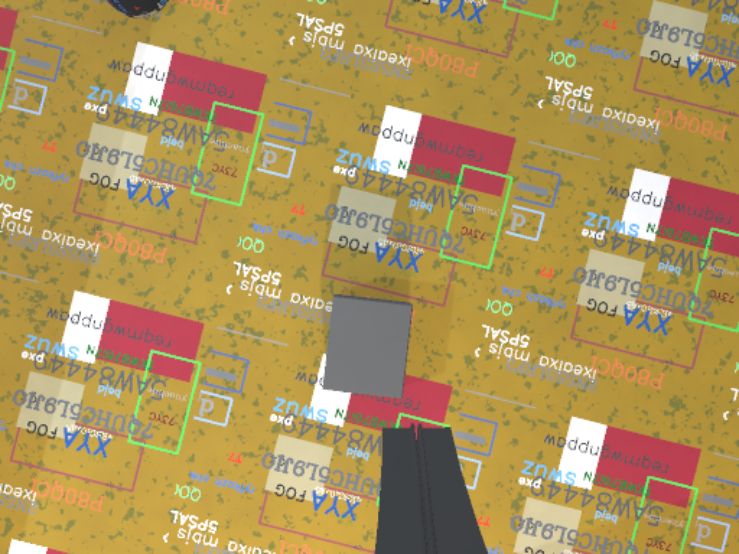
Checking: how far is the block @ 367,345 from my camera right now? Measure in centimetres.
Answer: 36.7 cm
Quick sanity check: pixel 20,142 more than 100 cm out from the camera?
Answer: No
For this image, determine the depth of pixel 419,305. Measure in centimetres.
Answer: 40.4 cm
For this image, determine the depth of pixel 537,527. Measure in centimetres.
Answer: 40.4 cm
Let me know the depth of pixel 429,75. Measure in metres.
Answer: 0.404 m
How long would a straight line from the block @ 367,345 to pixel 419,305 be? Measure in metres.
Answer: 0.061 m
